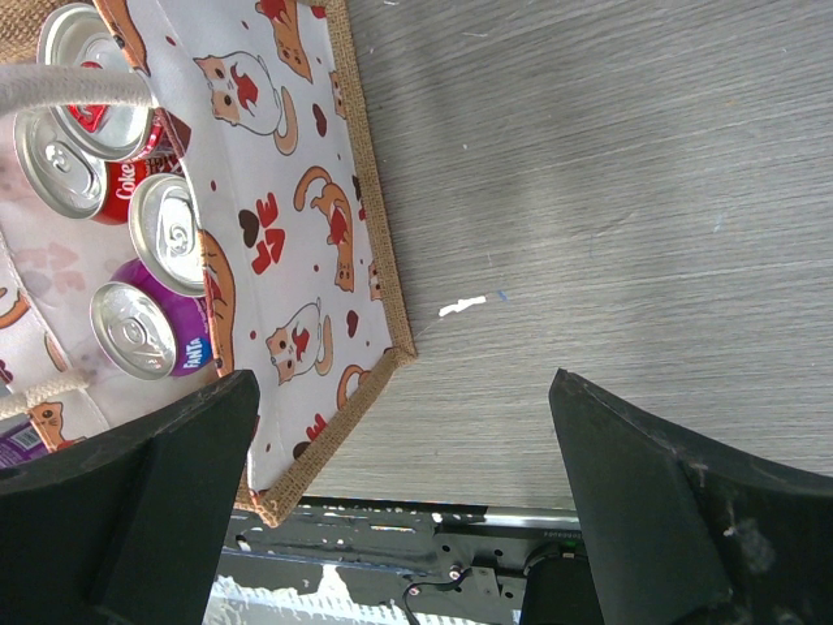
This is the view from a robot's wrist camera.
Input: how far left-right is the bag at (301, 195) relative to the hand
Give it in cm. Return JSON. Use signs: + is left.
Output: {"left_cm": 4.6}
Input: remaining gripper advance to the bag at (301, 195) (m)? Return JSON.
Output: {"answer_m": 0.105}
